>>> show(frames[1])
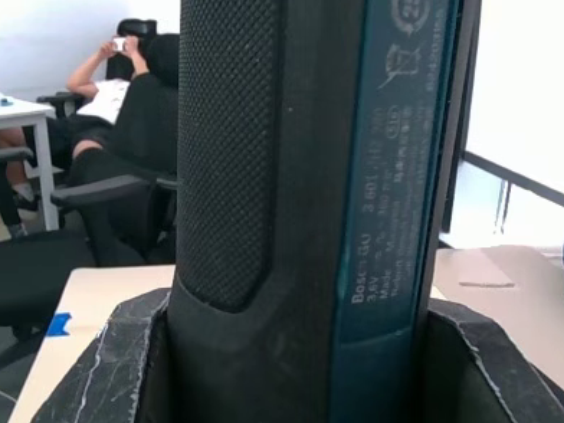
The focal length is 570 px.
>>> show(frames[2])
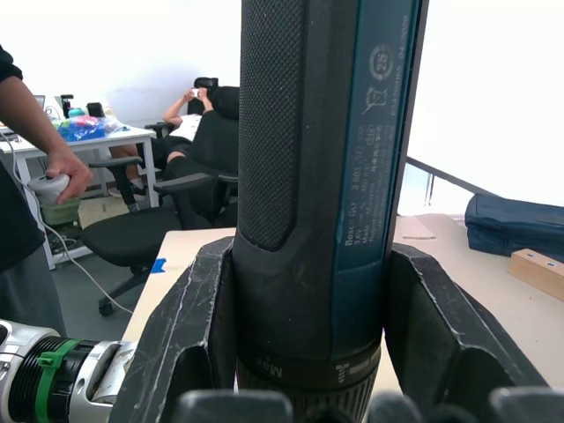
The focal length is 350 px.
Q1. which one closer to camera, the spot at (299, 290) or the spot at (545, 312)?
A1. The spot at (299, 290)

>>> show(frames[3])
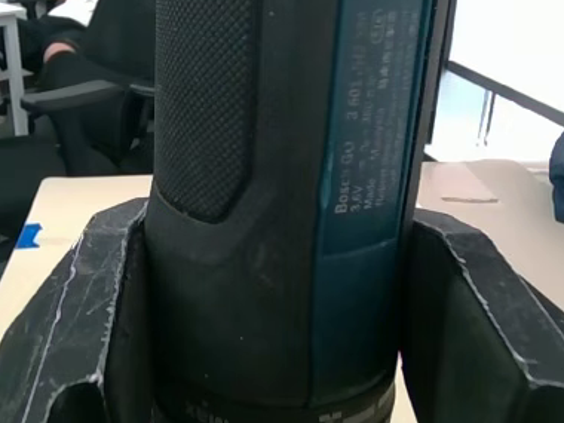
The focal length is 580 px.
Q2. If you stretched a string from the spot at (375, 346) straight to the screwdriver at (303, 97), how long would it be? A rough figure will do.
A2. 37 mm

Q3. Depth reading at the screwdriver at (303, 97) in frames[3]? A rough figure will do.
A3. 60 mm

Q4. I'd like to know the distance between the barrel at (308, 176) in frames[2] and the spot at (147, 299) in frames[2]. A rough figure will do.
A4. 445 mm

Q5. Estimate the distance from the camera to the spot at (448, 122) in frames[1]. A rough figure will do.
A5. 68 mm

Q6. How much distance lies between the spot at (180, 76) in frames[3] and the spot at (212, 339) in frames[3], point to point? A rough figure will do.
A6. 33 mm

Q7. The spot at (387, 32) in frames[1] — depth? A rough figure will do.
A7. 60 mm

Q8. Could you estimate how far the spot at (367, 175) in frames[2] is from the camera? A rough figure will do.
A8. 63 mm

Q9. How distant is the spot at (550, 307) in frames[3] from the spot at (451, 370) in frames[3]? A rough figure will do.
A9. 13 mm

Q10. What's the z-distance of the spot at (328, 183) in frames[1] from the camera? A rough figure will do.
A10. 61 mm

